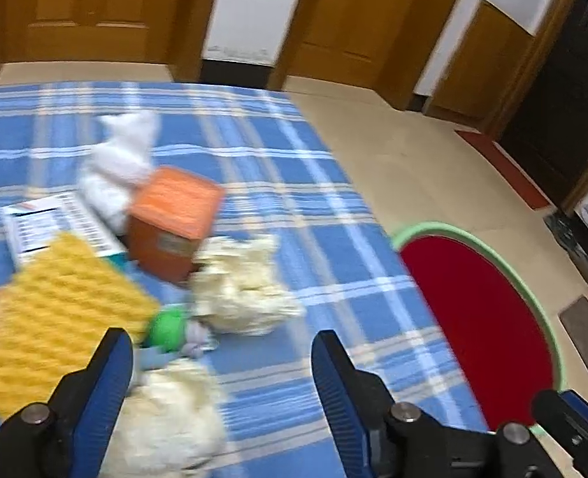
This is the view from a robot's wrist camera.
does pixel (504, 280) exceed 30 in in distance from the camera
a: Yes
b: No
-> b
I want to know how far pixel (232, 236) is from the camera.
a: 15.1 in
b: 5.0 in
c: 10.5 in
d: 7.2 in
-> c
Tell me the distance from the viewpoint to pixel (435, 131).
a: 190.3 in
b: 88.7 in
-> b
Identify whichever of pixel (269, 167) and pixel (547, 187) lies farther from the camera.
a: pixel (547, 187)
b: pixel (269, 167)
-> a
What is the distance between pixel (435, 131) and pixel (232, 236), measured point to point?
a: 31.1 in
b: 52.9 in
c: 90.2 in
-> c
